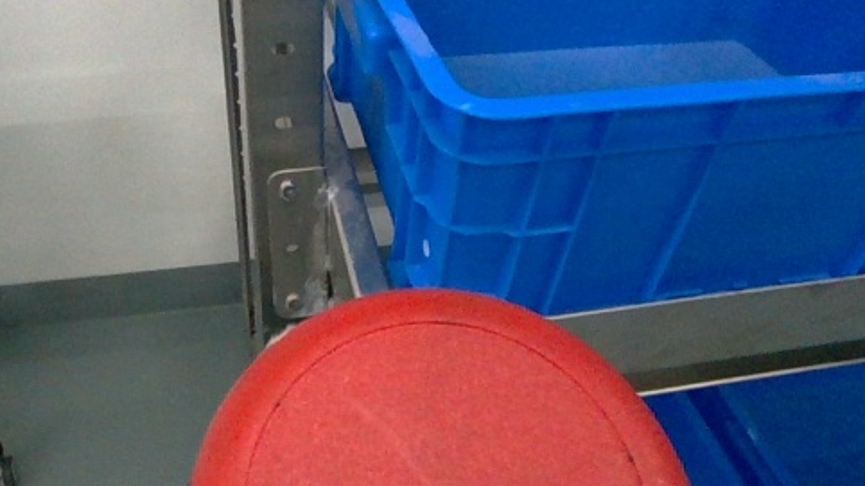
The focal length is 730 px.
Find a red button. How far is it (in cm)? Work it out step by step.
Position in the image: (449, 477)
Endpoints: (200, 454), (675, 454)
Size in the image = 675 − 200 = 475 px
True size ≈ 4.6 cm
Depth = focal length × true size ÷ size in the image = 730 × 4.6 ÷ 475 = 7.1 cm
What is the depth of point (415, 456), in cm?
6.6
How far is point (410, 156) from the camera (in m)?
0.393
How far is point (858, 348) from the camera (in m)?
0.496
